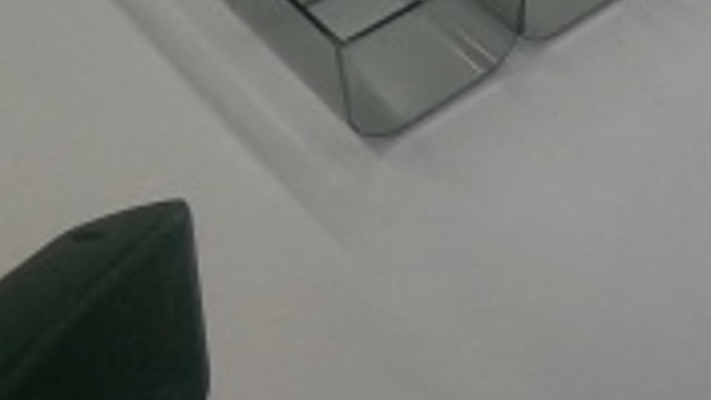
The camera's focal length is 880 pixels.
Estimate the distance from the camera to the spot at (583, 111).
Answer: About 25.2 cm.
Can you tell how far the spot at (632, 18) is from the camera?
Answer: Its depth is about 27.3 cm.
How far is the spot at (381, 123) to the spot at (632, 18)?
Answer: It comes to 9.4 cm.
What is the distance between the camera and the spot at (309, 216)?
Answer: Somewhere near 24.0 cm.
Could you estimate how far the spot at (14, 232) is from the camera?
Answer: The depth is 24.5 cm.
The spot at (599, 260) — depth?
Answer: It's roughly 22.3 cm from the lens.
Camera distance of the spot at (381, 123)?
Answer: The depth is 24.5 cm.
